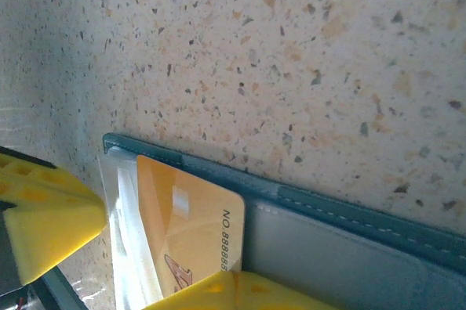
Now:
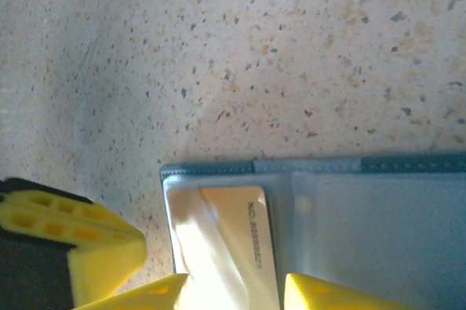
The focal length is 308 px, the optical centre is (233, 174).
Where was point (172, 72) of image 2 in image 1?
[72, 19]
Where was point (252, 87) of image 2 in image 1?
[118, 5]
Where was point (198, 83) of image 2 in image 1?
[88, 21]
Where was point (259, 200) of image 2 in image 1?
moved
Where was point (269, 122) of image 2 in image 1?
[134, 33]
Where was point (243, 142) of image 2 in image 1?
[123, 62]
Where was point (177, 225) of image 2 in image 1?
moved
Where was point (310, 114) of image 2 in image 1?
[156, 11]
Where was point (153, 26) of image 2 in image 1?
out of view
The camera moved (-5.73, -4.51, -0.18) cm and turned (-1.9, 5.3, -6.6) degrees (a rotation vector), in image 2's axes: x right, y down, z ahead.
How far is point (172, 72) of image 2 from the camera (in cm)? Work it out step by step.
Same point in image 1: (72, 19)
Lens distortion: small
Corrected for the turn = (72, 19) rotated by (1.9, -5.3, 6.6) degrees = (52, -23)
Parallax in x = 52 - 172 = -120 px
Pixels from centre = 52 - 233 = -181 px
Depth = (focal length * move right - pixels from centre * move ahead) / parallax = (308 * (-5.73) - (-181) * (-0.18)) / (-120) = (-1764.84 - 32.58) / (-120) = -1797.42 / (-120) = 15.0 cm
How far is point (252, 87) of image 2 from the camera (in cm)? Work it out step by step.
Same point in image 1: (118, 5)
Lens distortion: small
Corrected for the turn = (118, 5) rotated by (1.9, -5.3, 6.6) degrees = (104, -30)
Parallax in x = 104 - 252 = -148 px
Pixels from centre = 104 - 233 = -129 px
Depth = (focal length * move right - pixels from centre * move ahead) / parallax = (308 * (-5.73) - (-129) * (-0.18)) / (-148) = (-1764.84 - 23.22) / (-148) = -1788.06 / (-148) = 12.1 cm
